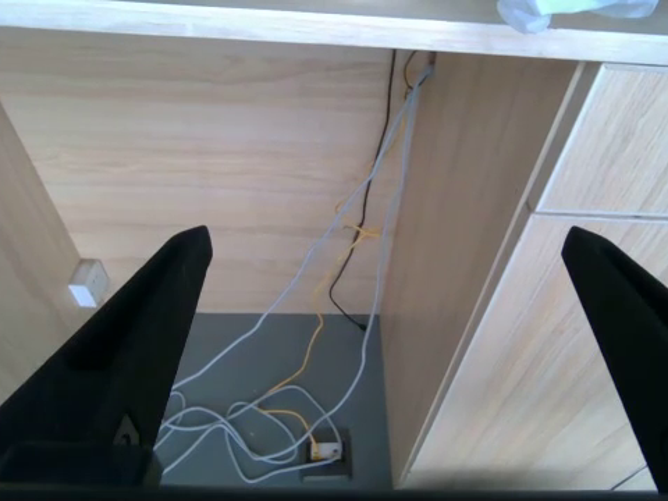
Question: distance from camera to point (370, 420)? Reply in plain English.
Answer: Somewhere near 1.098m.

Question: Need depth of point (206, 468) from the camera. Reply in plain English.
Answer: Maybe 1.044m.

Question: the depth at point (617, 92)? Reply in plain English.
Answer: Depth: 0.280m.

